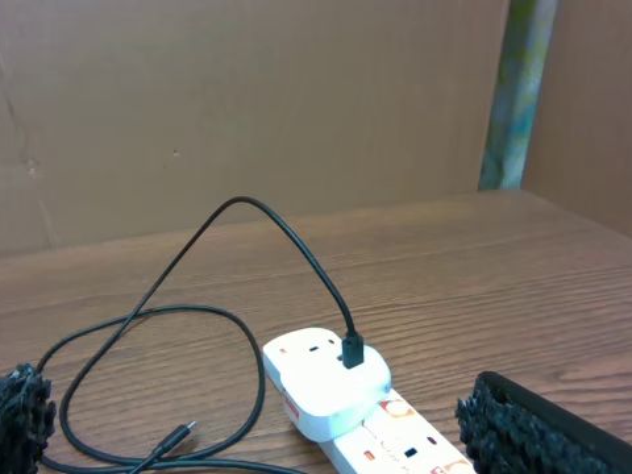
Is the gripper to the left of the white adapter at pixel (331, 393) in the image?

Yes.

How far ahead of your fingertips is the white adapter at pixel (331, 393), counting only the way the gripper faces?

12.9 cm more.

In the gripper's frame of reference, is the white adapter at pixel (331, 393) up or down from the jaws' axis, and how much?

The gripper should go 12.8 cm down.

